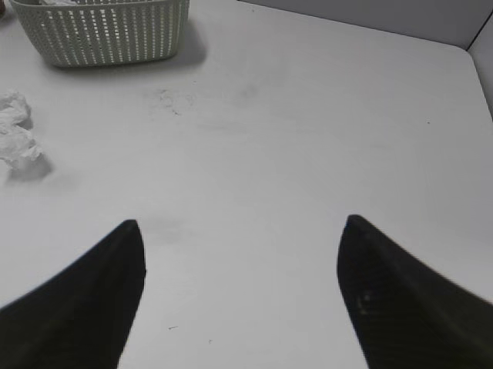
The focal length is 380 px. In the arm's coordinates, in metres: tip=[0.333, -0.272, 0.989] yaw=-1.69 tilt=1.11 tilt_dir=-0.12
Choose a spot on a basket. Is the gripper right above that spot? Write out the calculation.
Basket: at (108, 34)
Spot straight below the gripper: below the picture
Offset right in the picture ≈ -0.150 m
Offset up in the picture ≈ 0.354 m
Picture right, in the arm's axes = (cos(yaw), sin(yaw)) = (cos(-1.69), sin(-1.69)) = (-0.119, -0.993)
Picture up, in the arm's axes = (-sin(yaw), cos(yaw)) = (0.993, -0.119)
Move = offset right × picture right + offset up × picture up = -0.150 × (-0.119, -0.993) + 0.354 × (0.993, -0.119) = (0.369, 0.107) m
Target = tip + move = (0.333, -0.272) + (0.369, 0.107) = (0.702, -0.165) m
Length of the move = √(0.369² + 0.107²) = 0.384 m
Lined up (within 0.02 m)? 0.384 ≥ 0.02, so no
